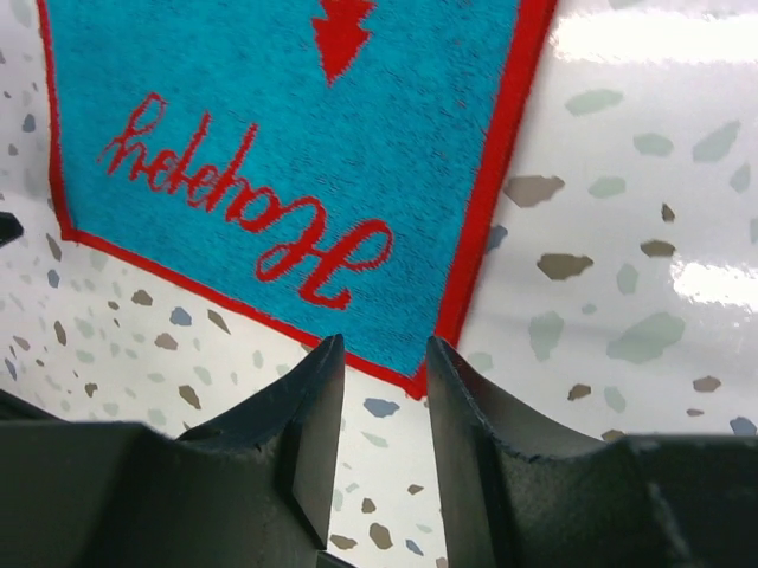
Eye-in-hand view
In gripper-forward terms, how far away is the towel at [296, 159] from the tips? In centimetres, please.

9.1 centimetres forward.

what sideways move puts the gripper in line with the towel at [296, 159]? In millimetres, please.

Should be 39 millimetres left.

